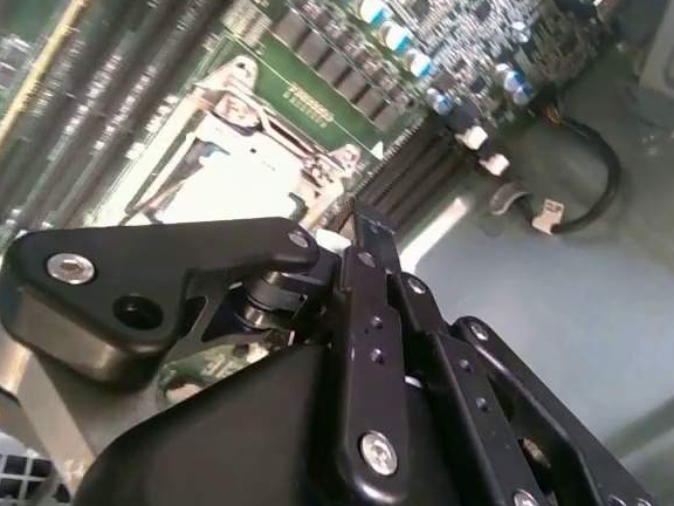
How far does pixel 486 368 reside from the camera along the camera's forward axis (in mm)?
108

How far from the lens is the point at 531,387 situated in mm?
103

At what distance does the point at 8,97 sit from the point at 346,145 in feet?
0.384

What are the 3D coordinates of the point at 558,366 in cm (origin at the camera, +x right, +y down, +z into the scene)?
(8.1, 4.1, 16.7)

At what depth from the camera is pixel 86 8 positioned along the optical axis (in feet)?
0.445

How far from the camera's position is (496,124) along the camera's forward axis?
0.207 m

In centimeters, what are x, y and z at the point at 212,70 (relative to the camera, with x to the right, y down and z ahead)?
(-4.3, -6.3, 15.8)

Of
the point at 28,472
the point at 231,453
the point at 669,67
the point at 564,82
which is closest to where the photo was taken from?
the point at 231,453

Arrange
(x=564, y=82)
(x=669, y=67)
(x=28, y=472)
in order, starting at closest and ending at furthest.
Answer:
(x=669, y=67) → (x=564, y=82) → (x=28, y=472)

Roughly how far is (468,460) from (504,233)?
151 millimetres

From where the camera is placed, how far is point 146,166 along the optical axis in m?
0.172

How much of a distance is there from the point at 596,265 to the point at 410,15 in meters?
0.116

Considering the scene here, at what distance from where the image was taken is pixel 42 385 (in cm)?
6.4

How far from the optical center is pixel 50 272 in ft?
0.215

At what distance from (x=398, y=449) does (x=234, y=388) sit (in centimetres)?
2.6

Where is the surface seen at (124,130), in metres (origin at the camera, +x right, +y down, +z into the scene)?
(-0.074, -0.043, 0.162)

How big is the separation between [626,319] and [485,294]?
0.057 m

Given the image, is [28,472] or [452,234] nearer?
[452,234]

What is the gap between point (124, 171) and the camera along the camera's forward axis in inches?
6.73

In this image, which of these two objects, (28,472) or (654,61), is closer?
(654,61)

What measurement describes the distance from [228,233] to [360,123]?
0.351 feet

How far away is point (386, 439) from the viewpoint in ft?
0.217

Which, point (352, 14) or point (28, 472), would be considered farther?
point (28, 472)
